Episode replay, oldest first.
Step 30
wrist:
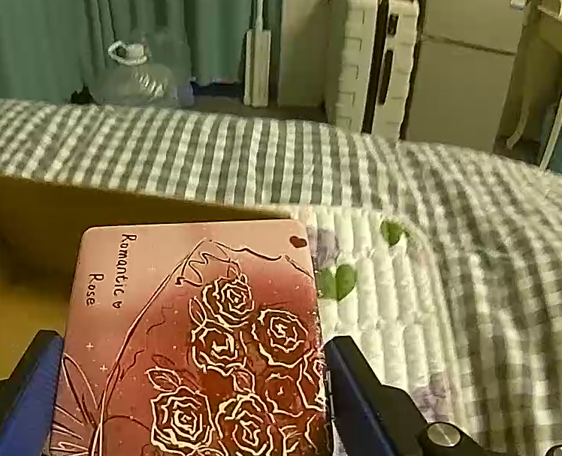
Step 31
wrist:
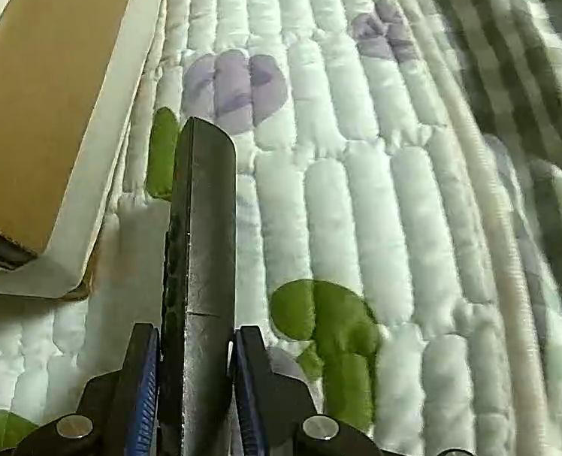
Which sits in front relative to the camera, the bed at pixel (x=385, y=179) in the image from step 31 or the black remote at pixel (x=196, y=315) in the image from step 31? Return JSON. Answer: {"result": "black remote"}
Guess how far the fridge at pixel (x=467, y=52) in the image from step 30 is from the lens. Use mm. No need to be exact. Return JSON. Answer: {"result_mm": 1557}
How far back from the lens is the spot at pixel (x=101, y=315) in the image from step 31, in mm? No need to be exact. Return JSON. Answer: {"result_mm": 165}
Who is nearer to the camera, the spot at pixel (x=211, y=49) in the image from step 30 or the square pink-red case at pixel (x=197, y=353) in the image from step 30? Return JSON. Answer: {"result": "square pink-red case at pixel (x=197, y=353) in the image from step 30"}
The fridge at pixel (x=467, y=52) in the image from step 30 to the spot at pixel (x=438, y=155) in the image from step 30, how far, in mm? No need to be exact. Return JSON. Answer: {"result_mm": 1316}
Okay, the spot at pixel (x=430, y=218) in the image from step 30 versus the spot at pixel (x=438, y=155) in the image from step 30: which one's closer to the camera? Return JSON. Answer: {"result": "spot at pixel (x=430, y=218) in the image from step 30"}
